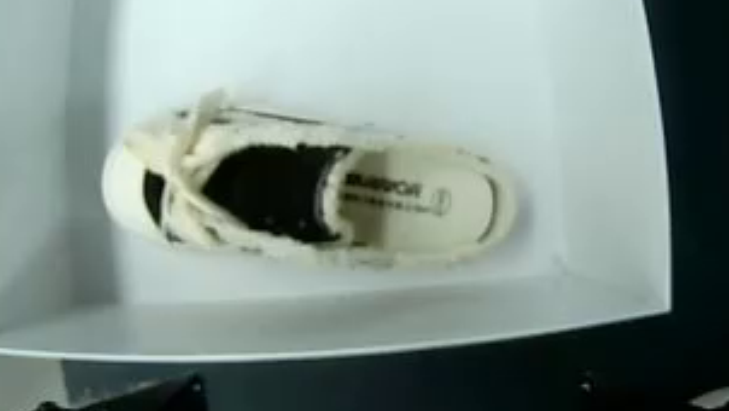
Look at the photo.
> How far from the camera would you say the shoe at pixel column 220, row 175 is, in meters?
0.285 meters
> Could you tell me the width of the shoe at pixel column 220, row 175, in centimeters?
6.9 centimeters
